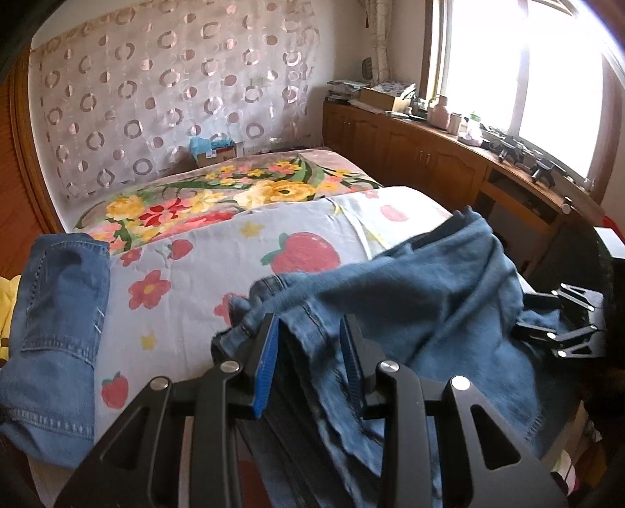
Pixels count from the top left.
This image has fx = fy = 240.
In three-dimensional space, how far apart are point 355,72 and point 179,283 in inches? Roughly is fine. -> 95 inches
Guess how far point 282,257 is from the lens. I need it in inches. Roughly is fine. -> 10 inches
Point 355,72 or point 271,261, farther from camera? -> Point 355,72
In this photo, does point 461,308 lie less than 10 inches from the point the shot was taken from? True or false? -> True
camera to point 364,124 longer than camera to point 179,283? True or false? -> True
the camera and point 262,150 less than 30 inches apart? True or false? -> False
